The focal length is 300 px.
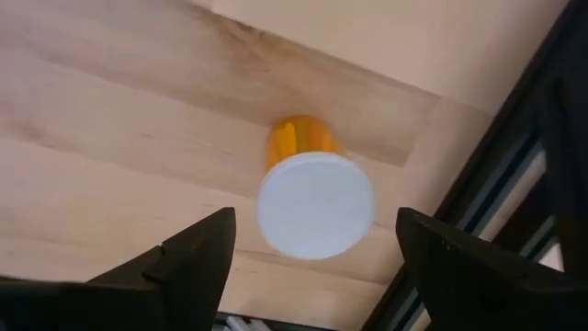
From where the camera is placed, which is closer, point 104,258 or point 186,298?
point 186,298

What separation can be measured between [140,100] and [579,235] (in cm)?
20.6

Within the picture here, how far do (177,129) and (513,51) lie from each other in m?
0.185

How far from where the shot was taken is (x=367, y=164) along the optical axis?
0.180 m

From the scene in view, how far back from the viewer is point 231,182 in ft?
0.586

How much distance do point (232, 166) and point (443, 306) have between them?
0.416 feet

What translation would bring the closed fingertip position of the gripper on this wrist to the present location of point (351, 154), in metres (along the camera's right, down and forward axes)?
(0.024, -0.027, 0.067)

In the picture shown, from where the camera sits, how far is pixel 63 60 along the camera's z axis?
0.143 metres

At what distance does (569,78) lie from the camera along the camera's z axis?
5.40 inches

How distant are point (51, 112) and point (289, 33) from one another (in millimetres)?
130

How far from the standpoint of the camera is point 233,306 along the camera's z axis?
0.225m

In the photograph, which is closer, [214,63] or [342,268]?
[214,63]

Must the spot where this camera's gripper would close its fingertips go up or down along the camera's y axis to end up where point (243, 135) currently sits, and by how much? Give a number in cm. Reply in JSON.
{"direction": "up", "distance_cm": 3.7}

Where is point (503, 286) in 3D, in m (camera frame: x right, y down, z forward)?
(0.043, 0.024, 0.060)

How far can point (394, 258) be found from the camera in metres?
0.215

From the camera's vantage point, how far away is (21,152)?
161 mm

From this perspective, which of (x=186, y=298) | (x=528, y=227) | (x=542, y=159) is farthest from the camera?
(x=528, y=227)

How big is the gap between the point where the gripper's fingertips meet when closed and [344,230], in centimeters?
1.2

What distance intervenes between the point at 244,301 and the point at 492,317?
0.625ft

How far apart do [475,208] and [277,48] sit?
14.5cm

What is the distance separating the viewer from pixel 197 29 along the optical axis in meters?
0.141

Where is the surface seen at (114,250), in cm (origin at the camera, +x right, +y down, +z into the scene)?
(-11.8, 5.4, 19.5)

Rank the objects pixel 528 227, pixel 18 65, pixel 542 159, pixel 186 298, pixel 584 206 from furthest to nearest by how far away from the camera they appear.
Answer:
pixel 528 227
pixel 542 159
pixel 18 65
pixel 584 206
pixel 186 298

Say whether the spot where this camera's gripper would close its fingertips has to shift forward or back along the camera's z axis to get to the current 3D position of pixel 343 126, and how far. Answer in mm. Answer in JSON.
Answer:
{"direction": "forward", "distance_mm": 59}

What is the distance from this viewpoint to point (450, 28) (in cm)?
14.9

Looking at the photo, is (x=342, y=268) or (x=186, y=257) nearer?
(x=186, y=257)

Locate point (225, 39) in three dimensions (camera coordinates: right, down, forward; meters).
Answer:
(-0.033, -0.063, 0.144)
